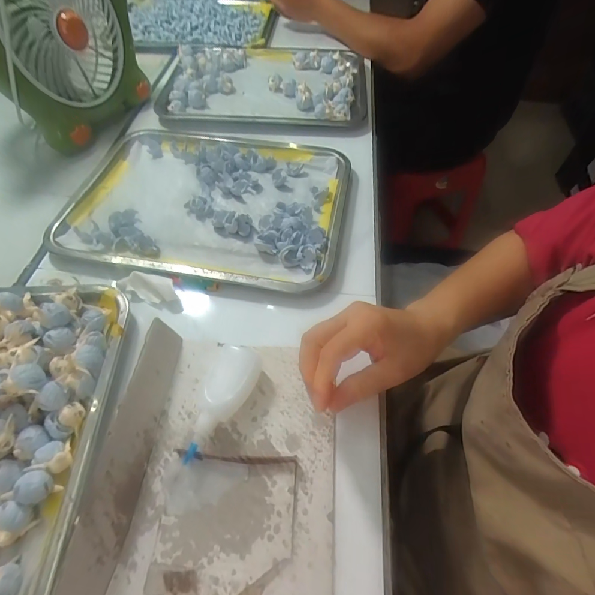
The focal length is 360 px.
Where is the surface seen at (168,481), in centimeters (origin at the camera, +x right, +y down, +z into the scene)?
(-10.4, 14.9, 28.9)

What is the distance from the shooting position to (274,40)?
0.876 m

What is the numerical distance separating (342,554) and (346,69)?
74.8 cm

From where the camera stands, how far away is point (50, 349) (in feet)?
1.080

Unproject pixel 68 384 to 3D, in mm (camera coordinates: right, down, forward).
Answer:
(-203, 77, 317)

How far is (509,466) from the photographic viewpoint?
0.746 feet

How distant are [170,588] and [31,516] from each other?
120mm

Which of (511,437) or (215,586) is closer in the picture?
(511,437)

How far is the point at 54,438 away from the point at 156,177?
365 millimetres

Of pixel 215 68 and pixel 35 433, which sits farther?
pixel 215 68

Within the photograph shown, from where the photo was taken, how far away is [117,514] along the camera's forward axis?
262 millimetres

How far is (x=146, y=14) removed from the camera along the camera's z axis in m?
0.786

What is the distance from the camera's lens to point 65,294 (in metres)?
0.361

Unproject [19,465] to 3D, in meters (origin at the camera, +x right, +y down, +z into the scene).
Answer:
(-0.221, 0.134, 0.285)

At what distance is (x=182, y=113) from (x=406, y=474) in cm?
61.1

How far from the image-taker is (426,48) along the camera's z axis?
72.7 centimetres

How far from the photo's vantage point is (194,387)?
0.336 metres

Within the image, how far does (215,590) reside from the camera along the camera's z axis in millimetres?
249

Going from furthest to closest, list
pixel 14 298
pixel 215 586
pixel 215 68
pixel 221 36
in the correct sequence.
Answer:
pixel 221 36
pixel 215 68
pixel 14 298
pixel 215 586

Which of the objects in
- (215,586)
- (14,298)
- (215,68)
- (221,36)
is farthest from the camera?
(221,36)

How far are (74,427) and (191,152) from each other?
1.324ft

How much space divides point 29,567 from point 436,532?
0.353 m

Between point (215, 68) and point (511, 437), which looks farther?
point (215, 68)
